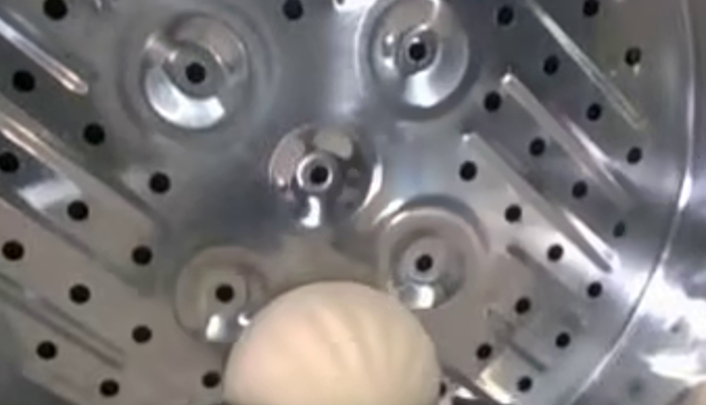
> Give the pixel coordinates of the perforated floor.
[74, 147]
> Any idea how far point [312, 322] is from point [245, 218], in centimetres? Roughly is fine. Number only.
4
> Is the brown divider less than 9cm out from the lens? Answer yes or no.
Can't see any brown divider.
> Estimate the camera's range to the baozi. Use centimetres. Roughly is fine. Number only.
21
